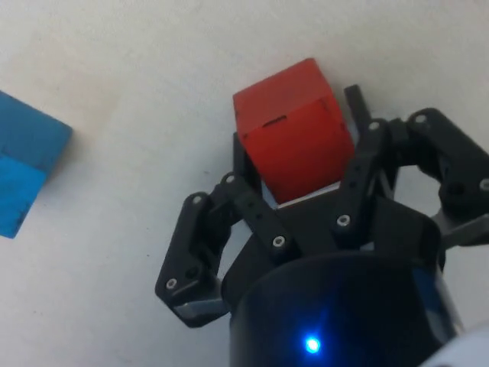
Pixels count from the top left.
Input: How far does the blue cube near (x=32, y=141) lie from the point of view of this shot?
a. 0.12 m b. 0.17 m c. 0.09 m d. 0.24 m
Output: d
